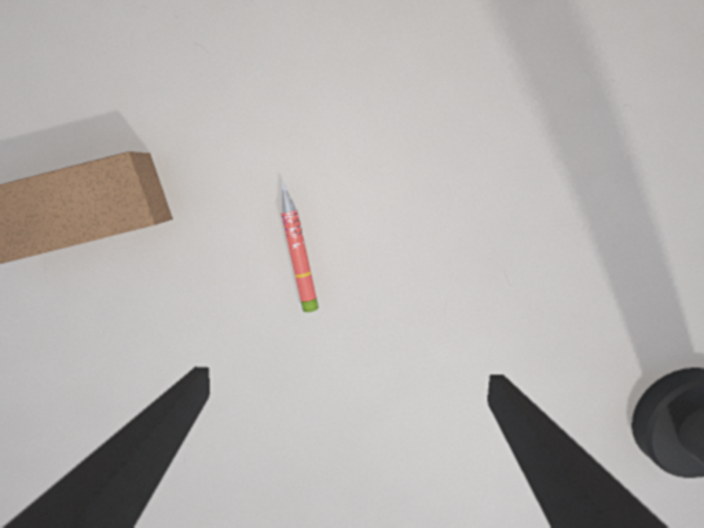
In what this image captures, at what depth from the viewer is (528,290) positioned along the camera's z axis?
32.1 centimetres

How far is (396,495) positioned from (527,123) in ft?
1.03

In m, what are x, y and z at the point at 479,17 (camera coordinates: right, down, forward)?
(0.084, -0.163, 0.278)

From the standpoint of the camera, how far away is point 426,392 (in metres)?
0.34

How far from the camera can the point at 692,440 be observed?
12.46 inches

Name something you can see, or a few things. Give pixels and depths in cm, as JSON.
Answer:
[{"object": "marker", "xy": [299, 253], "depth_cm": 29.6}, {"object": "box", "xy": [80, 205], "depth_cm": 26.5}]

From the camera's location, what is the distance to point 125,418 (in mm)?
333

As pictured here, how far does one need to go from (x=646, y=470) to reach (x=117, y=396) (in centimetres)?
44.2

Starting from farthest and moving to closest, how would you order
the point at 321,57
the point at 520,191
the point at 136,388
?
the point at 136,388 → the point at 520,191 → the point at 321,57

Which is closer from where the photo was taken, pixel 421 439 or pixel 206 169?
pixel 206 169

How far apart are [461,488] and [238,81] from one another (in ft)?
1.19

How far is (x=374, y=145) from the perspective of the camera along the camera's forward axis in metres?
0.29

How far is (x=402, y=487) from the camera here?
1.166 feet

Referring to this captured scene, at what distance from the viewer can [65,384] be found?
1.067ft

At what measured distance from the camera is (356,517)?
36.1cm

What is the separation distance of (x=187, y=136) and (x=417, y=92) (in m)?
0.16

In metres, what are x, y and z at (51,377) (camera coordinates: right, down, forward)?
(-0.231, 0.087, 0.324)

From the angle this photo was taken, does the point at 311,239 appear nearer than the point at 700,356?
Yes
